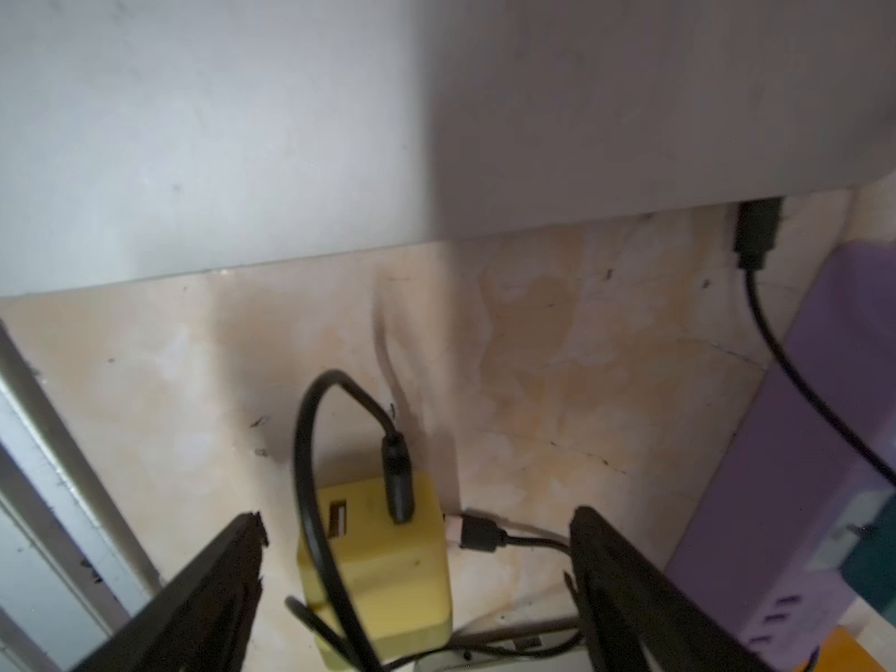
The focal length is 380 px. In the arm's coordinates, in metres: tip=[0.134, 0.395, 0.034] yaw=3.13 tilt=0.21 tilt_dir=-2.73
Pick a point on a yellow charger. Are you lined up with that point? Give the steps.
Yellow charger: pixel (382, 569)
Going straight down, the gripper lands at: (410, 536)
Gap right in the image ≈ -0.007 m
Gap up in the image ≈ -0.008 m
Image right, in the arm's axes = (cos(yaw), sin(yaw)) = (cos(3.13), sin(3.13)) = (-1.000, 0.012)
Image up, in the arm's axes = (-sin(yaw), cos(yaw)) = (-0.012, -1.000)
Move = gap right · image right + gap up · image up = -0.007 · (-1.000, 0.012) + (-0.008) · (-0.012, -1.000) = (0.007, 0.008) m
Target = tip + move = (0.134, 0.395) + (0.007, 0.008) = (0.141, 0.403) m
Length of the move = √(0.007² + 0.008²) = 0.011 m
Lined up (within 0.02 m)? 0.011 < 0.02, so yes
